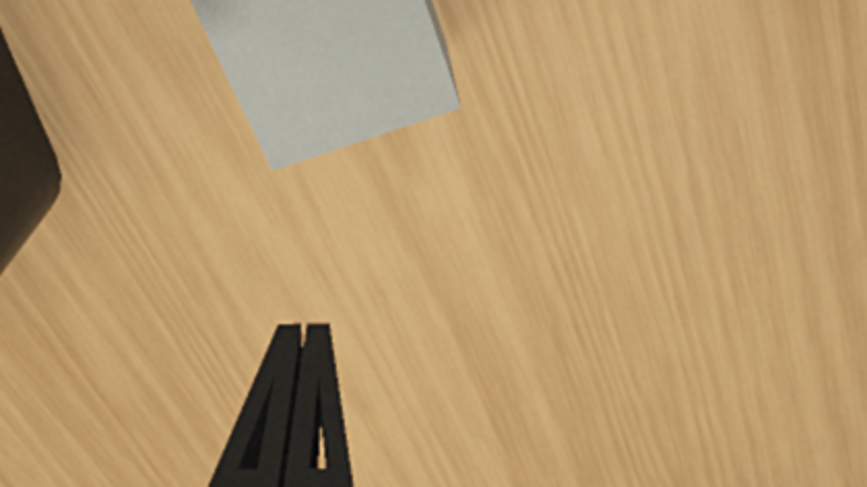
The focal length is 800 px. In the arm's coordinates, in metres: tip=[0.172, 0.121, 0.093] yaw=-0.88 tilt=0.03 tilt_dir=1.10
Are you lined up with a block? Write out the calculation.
Block: at (327, 25)
Going straight down, the gripper lands at: (337, 108)
Gap right in the image ≈ -0.001 m
Gap up in the image ≈ 0.019 m
Image right, in the arm's axes = (cos(yaw), sin(yaw)) = (cos(-0.88), sin(-0.88)) = (0.637, -0.771)
Image up, in the arm's axes = (-sin(yaw), cos(yaw)) = (0.771, 0.637)
Move = gap right × image right + gap up × image up = -0.001 × (0.637, -0.771) + 0.019 × (0.771, 0.637) = (0.014, 0.013) m
Target = tip + move = (0.172, 0.121) + (0.014, 0.013) = (0.186, 0.134) m
Length of the move = √(0.014² + 0.013²) = 0.019 m
Lined up (within 0.02 m)? 0.019 < 0.02, so yes
